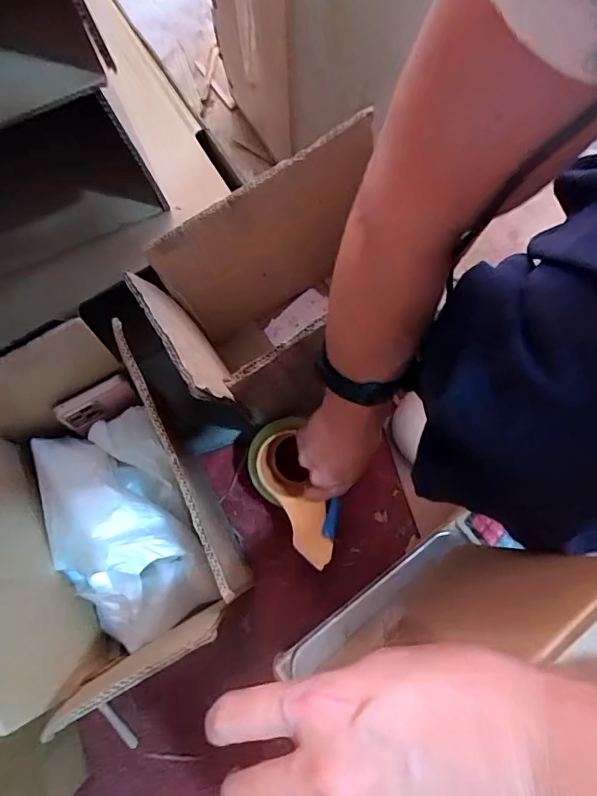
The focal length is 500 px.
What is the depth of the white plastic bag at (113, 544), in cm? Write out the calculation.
Edges: (60, 438), (142, 648)
Real size ≈ 21.5 cm
Size in pixels = √((142 - 60)² + (648 - 438)²) = 225 px
Distance from the camera = focal length × real size / size in pixels = 500 × 21.5 / 225 = 47.8 cm
